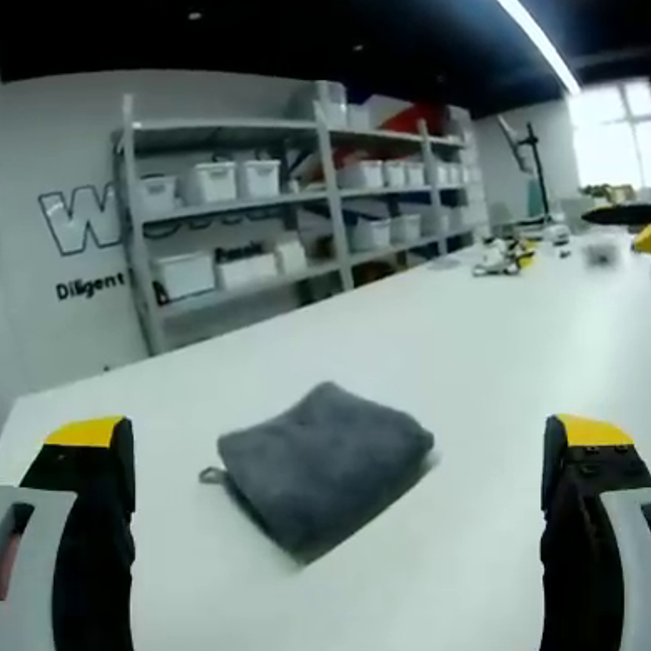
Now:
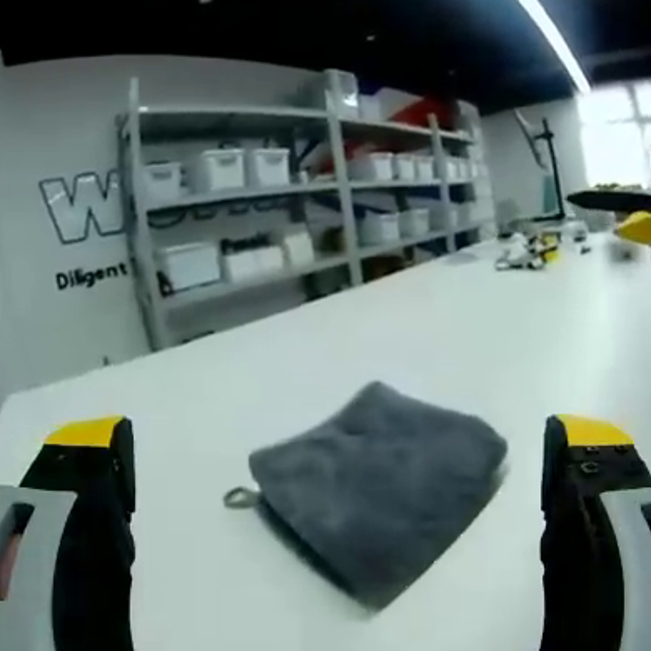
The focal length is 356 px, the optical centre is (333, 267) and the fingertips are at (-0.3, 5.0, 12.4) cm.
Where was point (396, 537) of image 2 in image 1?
[327, 506]
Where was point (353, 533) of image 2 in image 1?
[289, 500]
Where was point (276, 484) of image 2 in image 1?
[236, 463]
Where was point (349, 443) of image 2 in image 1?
[297, 431]
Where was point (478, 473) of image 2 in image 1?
[399, 459]
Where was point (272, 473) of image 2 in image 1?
[234, 453]
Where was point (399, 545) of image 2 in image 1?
[329, 512]
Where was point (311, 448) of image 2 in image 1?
[266, 434]
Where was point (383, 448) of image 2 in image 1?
[323, 436]
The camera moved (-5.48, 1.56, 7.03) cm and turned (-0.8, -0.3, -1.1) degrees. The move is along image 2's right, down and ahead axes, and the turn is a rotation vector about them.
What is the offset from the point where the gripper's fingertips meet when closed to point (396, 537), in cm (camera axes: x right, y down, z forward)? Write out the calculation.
Match in image 1: (327, 506)
Lens distortion: too large to triangulate
Depth: about 18.6 cm
Right of the camera: about 4.2 cm
Down from the camera: about 18.2 cm
From the fingertips = (right, down, depth) - fingertips = (4.2, 18.2, 18.6) - (-0.3, 5.0, 12.4) = (4.5, 13.2, 6.2) cm
If I closed now, would that point be between the fingertips? no
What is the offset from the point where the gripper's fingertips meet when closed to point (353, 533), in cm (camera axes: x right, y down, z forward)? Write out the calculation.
Match in image 1: (289, 500)
Lens distortion: too large to triangulate
Depth: about 19.3 cm
Right of the camera: about 1.3 cm
Down from the camera: about 18.2 cm
From the fingertips = (right, down, depth) - fingertips = (1.3, 18.2, 19.3) - (-0.3, 5.0, 12.4) = (1.6, 13.2, 6.9) cm
If I closed now, would that point be between the fingertips? no
